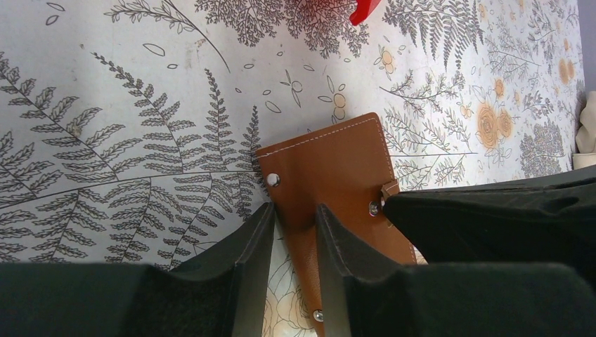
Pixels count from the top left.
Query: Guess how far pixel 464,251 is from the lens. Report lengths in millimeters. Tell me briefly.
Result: Pixel 464,251 lies at roughly 126 millimeters from the camera.
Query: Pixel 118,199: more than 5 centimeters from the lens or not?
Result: yep
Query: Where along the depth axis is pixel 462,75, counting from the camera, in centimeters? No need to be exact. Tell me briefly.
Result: Pixel 462,75 has a depth from the camera of 27 centimeters.
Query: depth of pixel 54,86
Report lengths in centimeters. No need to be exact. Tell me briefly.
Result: The range from the camera to pixel 54,86 is 11 centimeters.
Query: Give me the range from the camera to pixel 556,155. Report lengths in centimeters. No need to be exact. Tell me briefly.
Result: The range from the camera to pixel 556,155 is 41 centimeters.
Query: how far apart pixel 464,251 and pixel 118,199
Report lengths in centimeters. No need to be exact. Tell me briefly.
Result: The straight-line distance between pixel 464,251 and pixel 118,199 is 14 centimeters.
